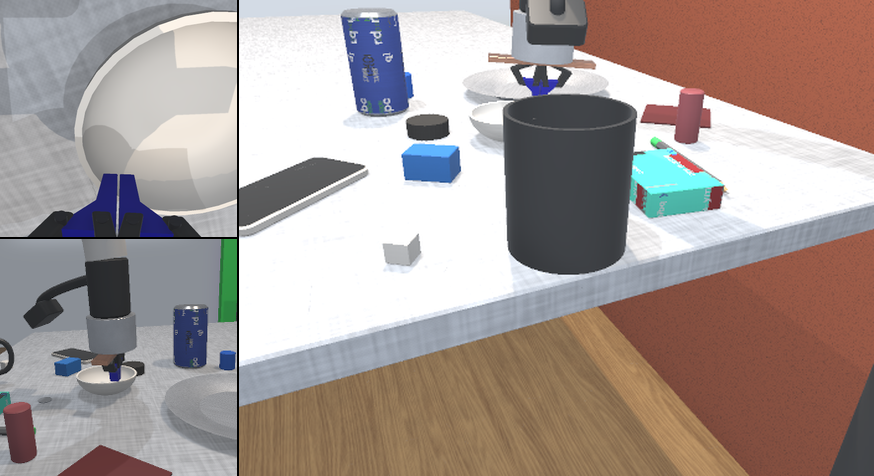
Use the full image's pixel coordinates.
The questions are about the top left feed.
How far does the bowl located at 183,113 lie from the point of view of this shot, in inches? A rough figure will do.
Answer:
Approximately 6 in.
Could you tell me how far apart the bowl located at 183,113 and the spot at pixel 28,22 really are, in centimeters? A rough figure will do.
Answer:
Estimated: 8 cm.
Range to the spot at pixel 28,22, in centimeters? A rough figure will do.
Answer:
Estimated at 12 cm.
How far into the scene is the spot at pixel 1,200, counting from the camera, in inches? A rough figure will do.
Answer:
7 in or so.
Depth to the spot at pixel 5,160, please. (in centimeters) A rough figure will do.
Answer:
It's 16 cm away.
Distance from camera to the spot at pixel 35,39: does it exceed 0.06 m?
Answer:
yes
